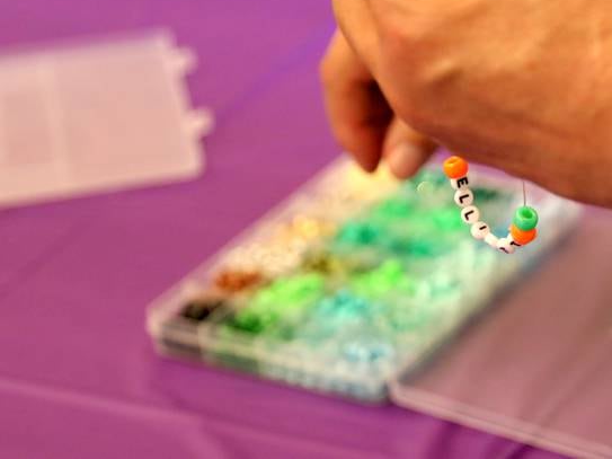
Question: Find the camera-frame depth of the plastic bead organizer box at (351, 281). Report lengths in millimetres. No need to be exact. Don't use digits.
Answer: nine hundred twenty-two millimetres

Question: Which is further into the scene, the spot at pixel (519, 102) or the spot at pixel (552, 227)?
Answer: the spot at pixel (552, 227)

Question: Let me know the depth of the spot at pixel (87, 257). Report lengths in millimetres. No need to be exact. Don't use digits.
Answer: nine hundred seventy-three millimetres

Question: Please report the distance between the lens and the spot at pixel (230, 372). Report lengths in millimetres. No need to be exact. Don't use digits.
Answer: eight hundred eighty-one millimetres

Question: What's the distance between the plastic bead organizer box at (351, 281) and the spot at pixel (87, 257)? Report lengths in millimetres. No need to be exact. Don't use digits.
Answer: one hundred forty millimetres

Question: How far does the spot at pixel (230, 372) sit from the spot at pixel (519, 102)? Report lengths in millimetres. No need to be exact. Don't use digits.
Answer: two hundred forty-eight millimetres

